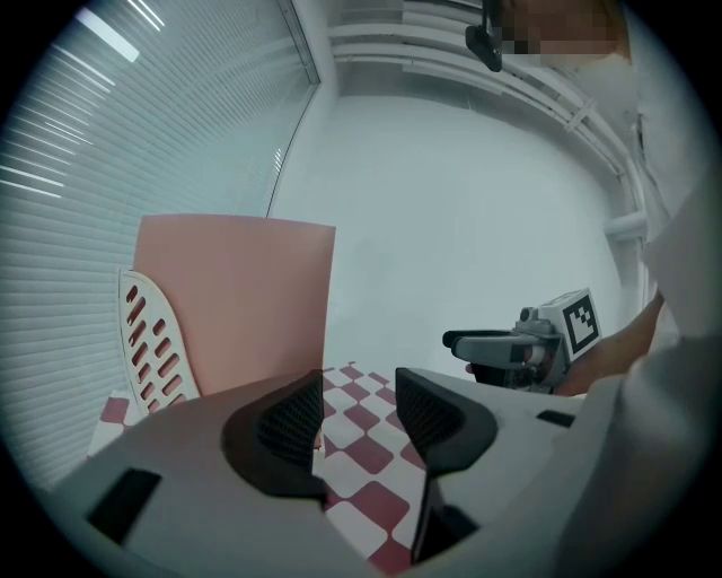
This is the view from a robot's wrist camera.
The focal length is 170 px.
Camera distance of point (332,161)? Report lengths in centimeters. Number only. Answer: 89.0
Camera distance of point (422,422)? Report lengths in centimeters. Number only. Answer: 6.7
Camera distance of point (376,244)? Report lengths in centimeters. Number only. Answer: 86.1
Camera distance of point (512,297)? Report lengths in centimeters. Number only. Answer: 78.7
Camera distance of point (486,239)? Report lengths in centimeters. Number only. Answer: 80.8
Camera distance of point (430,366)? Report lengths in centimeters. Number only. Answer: 82.9
